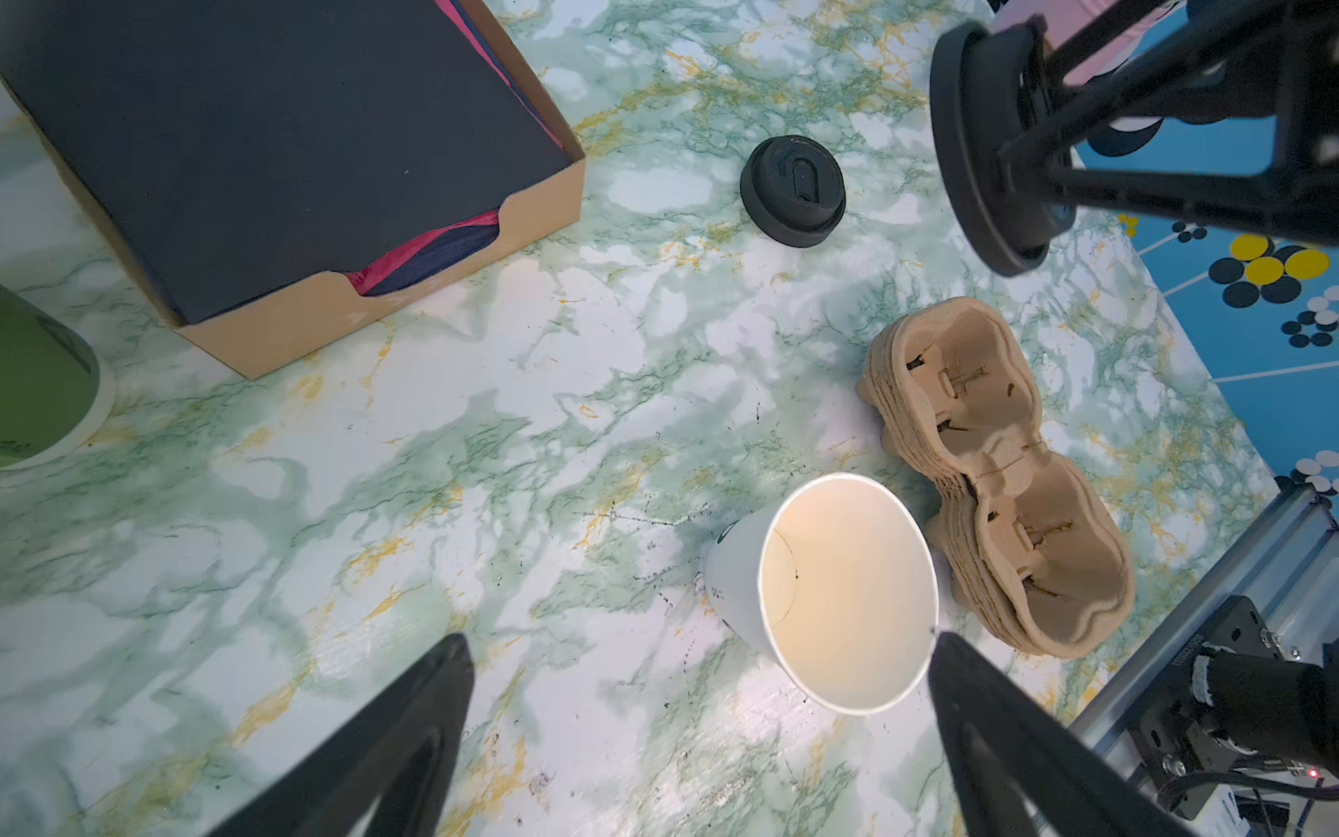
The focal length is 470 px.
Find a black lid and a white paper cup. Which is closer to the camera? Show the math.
Black lid: at (792, 190), depth ≈ 36.5 cm
White paper cup: at (820, 570), depth ≈ 28.1 cm
Comparison: 28.1 < 36.5
Answer: white paper cup
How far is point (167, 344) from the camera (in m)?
0.24
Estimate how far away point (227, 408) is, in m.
0.24
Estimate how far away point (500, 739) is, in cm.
23.6
